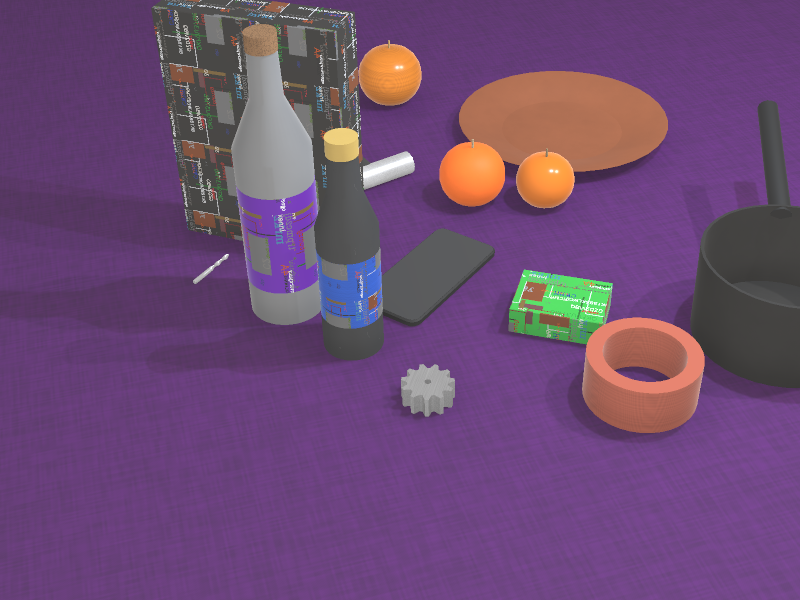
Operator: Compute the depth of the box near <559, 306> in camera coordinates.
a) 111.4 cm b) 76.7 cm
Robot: a
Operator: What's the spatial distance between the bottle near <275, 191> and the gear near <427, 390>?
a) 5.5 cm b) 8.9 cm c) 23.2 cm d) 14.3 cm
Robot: c
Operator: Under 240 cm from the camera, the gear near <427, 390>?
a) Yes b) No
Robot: a
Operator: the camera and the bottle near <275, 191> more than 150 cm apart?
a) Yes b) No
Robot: b
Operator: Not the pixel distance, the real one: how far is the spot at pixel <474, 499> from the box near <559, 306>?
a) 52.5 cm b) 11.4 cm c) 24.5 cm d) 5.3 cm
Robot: c
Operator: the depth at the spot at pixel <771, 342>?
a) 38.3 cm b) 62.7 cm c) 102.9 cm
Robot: c
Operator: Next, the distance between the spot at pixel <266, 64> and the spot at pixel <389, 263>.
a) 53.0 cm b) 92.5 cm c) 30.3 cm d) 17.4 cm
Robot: c
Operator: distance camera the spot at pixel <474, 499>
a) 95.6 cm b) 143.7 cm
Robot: a
